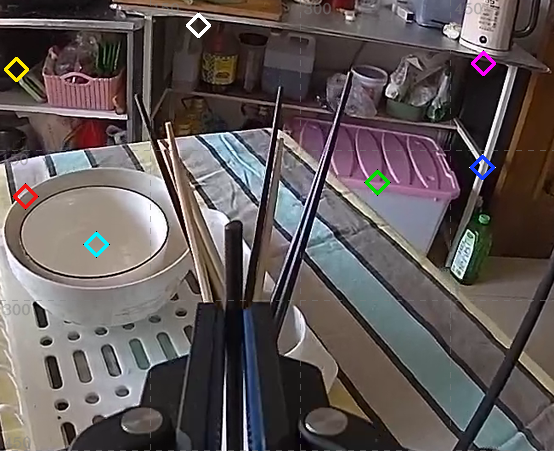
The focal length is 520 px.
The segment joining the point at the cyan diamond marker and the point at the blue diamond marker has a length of 4.4 feet.
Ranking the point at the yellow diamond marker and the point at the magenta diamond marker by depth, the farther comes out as the point at the magenta diamond marker.
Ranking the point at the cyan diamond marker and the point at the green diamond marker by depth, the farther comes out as the point at the green diamond marker.
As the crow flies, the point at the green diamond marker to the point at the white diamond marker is 2.4 feet.
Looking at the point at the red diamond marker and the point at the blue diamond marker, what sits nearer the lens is the point at the red diamond marker.
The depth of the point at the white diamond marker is 5.1 feet.
